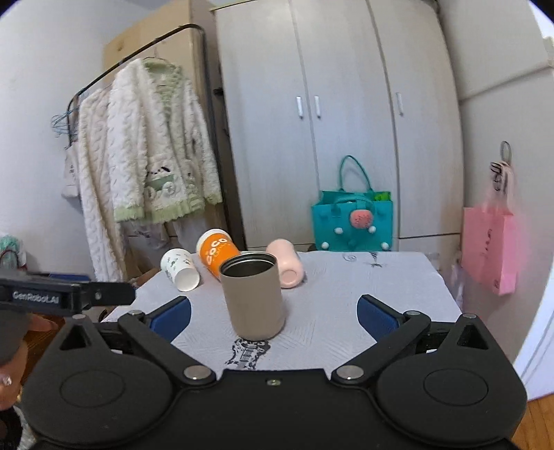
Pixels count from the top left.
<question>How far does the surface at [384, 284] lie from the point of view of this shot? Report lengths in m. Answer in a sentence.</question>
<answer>The z-distance from the camera to the surface at [384, 284] is 0.42 meters.</answer>
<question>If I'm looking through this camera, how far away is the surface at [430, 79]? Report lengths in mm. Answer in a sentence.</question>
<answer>The range from the camera to the surface at [430, 79] is 799 millimeters.</answer>
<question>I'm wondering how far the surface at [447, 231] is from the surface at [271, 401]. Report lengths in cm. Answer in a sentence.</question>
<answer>The Euclidean distance from the surface at [271, 401] to the surface at [447, 231] measures 128 centimeters.</answer>
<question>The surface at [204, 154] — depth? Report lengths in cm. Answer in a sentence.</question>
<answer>The depth of the surface at [204, 154] is 102 centimeters.</answer>
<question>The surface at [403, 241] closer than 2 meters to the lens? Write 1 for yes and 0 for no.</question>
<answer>1</answer>
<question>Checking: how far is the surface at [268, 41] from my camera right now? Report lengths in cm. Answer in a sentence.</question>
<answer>The camera sees the surface at [268, 41] at a depth of 86 centimeters.</answer>
